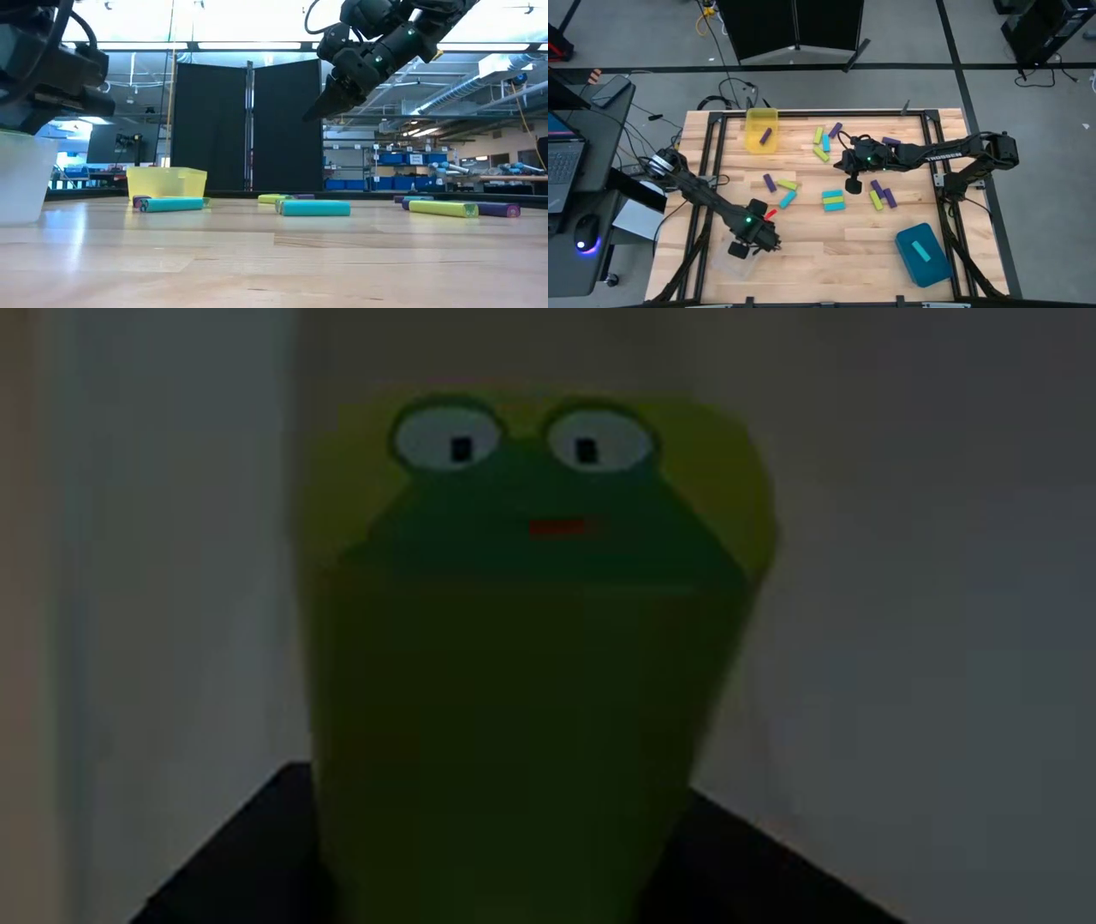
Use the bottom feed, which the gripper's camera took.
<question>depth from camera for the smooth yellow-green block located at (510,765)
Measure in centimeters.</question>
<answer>Roughly 7.1 cm from the viewpoint.</answer>
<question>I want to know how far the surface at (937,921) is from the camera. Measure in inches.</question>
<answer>It's about 6.7 in away.</answer>
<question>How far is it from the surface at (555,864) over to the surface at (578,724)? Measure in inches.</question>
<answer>About 0.6 in.</answer>
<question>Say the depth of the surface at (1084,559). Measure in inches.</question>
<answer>I'd estimate 5.6 in.</answer>
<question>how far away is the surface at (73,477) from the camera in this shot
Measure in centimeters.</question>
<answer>The surface at (73,477) sits about 12.2 cm away.</answer>
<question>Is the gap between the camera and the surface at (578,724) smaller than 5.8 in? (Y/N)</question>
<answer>Y</answer>
